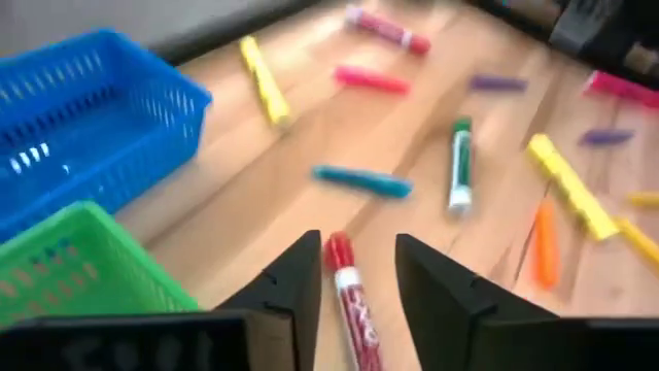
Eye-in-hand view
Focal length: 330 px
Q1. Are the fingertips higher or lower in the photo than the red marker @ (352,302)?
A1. In the photo, the fingertips appear higher than the red marker @ (352,302).

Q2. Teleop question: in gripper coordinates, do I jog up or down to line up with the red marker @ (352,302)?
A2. You'd move down.

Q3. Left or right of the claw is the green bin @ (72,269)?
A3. Looks like left.

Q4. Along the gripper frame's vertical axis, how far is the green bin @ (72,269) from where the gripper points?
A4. Go 4.7 centimeters down.

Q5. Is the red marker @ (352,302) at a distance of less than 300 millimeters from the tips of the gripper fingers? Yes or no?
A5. yes

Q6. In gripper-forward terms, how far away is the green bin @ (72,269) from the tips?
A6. It's 5.6 centimeters.

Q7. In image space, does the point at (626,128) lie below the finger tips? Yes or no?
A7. No.

